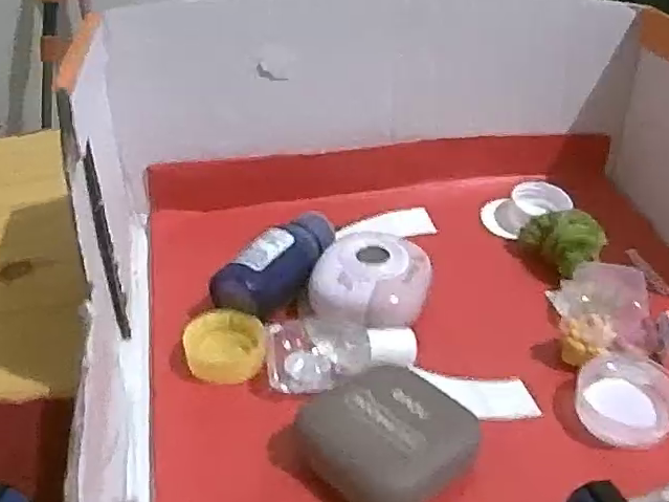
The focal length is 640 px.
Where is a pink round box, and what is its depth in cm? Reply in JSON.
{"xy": [371, 281], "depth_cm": 23.7}
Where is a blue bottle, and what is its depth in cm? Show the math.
Location: (271, 263)
Opposite edges: (251, 242), (300, 297)
Apparent size = sqrt((300 - 251)^2 + (297 - 242)^2) = 74 px
Real size ≈ 2.9 cm
Depth = focal length * real size / apparent size = 640 * 2.9 / 74 = 25.1 cm
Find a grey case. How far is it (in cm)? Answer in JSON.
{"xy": [387, 442], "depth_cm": 18.3}
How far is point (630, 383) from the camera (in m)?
0.212
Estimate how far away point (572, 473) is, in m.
0.193
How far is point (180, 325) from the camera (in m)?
0.256
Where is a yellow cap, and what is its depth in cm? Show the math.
Location: (223, 343)
Opposite edges: (181, 347), (266, 347)
Apparent size = 266 - 181 = 85 px
Real size ≈ 3.1 cm
Depth = focal length * real size / apparent size = 640 * 3.1 / 85 = 23.3 cm
